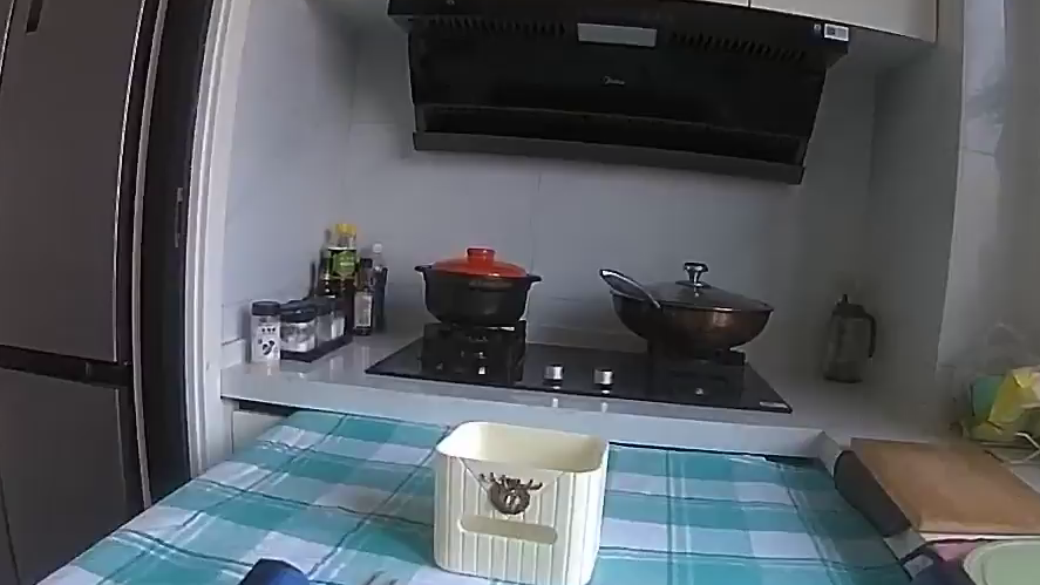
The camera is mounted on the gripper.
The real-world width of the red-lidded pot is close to 0.21 m.
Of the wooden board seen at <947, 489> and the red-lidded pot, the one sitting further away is the red-lidded pot.
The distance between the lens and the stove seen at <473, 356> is 1.38 m.
